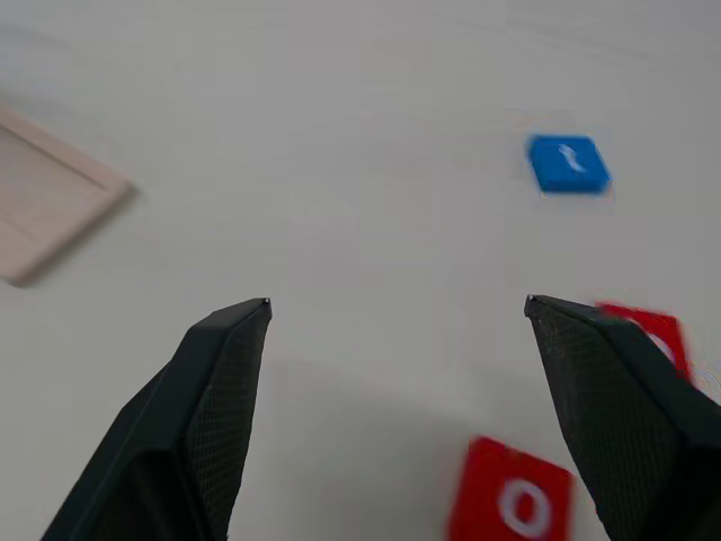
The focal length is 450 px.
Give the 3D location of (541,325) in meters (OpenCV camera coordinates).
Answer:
(0.042, 0.012, 0.099)

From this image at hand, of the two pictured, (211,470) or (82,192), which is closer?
(211,470)

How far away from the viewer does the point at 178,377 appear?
0.07m

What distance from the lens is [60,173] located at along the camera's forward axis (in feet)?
0.64

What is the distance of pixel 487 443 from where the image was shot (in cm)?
12.7

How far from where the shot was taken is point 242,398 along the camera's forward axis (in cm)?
8.2

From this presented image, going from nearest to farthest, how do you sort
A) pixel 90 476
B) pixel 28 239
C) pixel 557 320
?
pixel 90 476, pixel 557 320, pixel 28 239

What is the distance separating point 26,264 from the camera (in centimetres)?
17.3

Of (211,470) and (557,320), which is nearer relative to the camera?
(211,470)

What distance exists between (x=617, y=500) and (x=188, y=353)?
72 mm

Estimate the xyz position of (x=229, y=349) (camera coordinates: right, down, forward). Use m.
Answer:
(-0.021, 0.013, 0.074)

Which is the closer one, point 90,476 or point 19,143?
point 90,476

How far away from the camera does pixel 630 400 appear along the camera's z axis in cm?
6.6

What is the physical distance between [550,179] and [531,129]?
43 mm

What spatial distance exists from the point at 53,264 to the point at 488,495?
17.7 cm

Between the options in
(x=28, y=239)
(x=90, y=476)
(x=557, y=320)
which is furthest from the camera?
(x=28, y=239)

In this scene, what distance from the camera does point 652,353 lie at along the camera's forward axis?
0.07 metres

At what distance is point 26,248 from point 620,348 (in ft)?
0.67

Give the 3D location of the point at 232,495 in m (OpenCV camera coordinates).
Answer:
(-0.021, 0.038, 0.075)

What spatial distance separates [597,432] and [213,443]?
63mm

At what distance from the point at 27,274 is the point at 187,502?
0.509 feet

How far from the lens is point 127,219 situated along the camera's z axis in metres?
0.19

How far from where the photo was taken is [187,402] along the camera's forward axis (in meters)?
0.06
